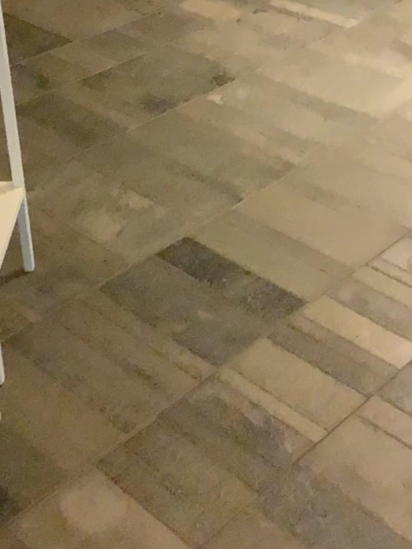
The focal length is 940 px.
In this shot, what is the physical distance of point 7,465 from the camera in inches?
80.8

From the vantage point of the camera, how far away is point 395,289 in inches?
103

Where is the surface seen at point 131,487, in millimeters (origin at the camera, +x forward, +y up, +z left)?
(2027, -445, 159)

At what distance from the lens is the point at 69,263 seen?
2.66 meters

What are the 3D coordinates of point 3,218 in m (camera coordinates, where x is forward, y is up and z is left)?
(2.32, 0.14, 0.51)

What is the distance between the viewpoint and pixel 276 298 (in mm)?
2571

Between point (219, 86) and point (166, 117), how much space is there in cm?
34

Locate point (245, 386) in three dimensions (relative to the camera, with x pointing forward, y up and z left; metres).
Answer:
(2.29, -0.26, -0.09)

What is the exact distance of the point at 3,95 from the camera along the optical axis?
2.29m

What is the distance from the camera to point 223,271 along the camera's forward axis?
2.65 m

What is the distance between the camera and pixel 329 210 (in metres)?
2.93

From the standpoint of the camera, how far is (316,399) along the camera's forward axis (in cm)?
227

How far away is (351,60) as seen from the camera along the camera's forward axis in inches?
152
